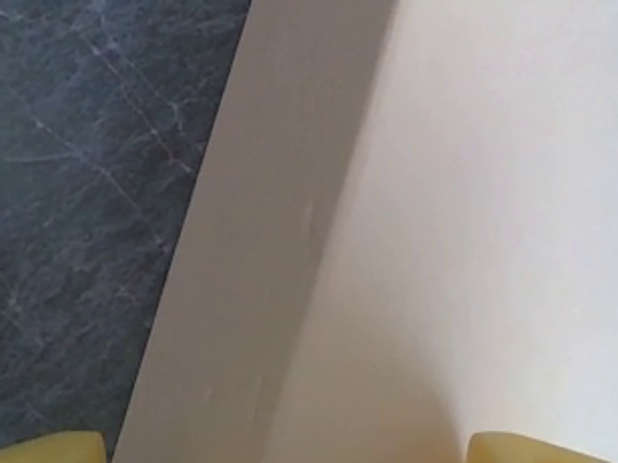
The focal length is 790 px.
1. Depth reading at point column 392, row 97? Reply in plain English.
The distance from the camera to point column 392, row 97 is 8.6 centimeters.
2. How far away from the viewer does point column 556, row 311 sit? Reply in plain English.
From the viewpoint of this photo, point column 556, row 311 is 10.5 centimeters away.
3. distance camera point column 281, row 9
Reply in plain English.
From where the picture was taken, point column 281, row 9 is about 10.8 centimeters away.
